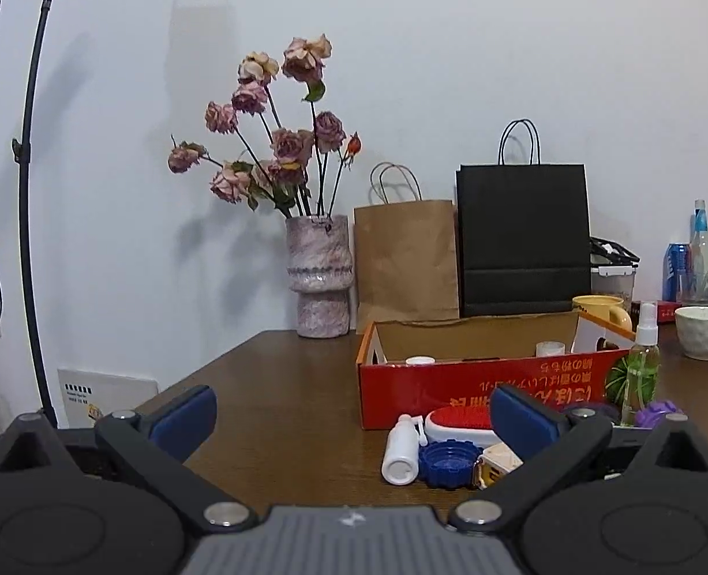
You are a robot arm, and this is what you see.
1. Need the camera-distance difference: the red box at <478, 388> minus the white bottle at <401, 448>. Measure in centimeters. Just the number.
7.8
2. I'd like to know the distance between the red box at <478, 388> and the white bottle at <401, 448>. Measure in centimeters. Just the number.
11.9
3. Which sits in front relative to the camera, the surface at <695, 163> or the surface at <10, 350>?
surface at <695, 163>
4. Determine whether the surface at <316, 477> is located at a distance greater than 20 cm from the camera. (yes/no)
Yes.
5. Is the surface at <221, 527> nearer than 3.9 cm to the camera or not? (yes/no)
No.
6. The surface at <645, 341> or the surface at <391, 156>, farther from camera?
surface at <391, 156>
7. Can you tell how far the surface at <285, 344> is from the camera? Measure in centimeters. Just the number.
81.6
